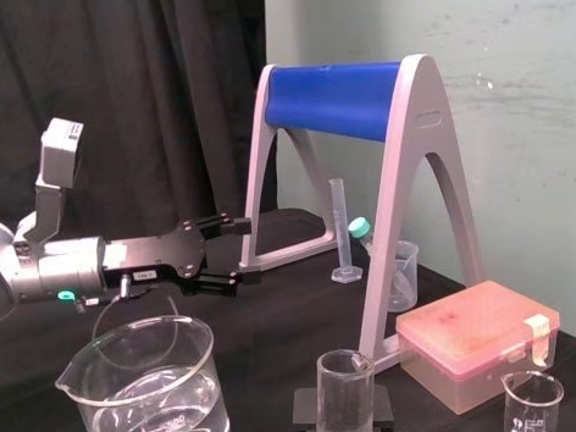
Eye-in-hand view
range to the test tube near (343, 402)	14.1 cm
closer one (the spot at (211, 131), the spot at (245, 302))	the spot at (245, 302)
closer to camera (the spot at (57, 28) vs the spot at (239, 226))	the spot at (239, 226)
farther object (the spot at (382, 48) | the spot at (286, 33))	the spot at (286, 33)
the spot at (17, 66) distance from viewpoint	115.6 cm
